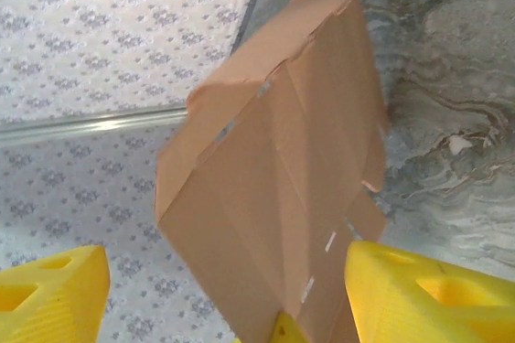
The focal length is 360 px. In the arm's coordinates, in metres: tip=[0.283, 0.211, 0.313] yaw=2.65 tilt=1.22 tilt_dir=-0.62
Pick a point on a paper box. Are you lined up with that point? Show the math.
Paper box: at (273, 160)
Going straight down, the gripper lands: right of the picture
Offset right in the picture ≈ -0.106 m
Offset up in the picture ≈ -0.027 m
Picture right, in the arm's axes = (cos(yaw), sin(yaw)) = (cos(2.65), sin(2.65)) = (-0.882, 0.472)
Picture up, in the arm's axes = (-sin(yaw), cos(yaw)) = (-0.472, -0.882)
Move = offset right · picture right + offset up · picture up = -0.106 · (-0.882, 0.472) + (-0.027) · (-0.472, -0.882) = (0.106, -0.026) m
New position = tip + move = (0.283, 0.211) + (0.106, -0.026) = (0.389, 0.185) m
Length of the move = √(0.106² + (-0.026)²) = 0.109 m
Lined up (within 0.02 m)? 0.109 ≥ 0.02, so no
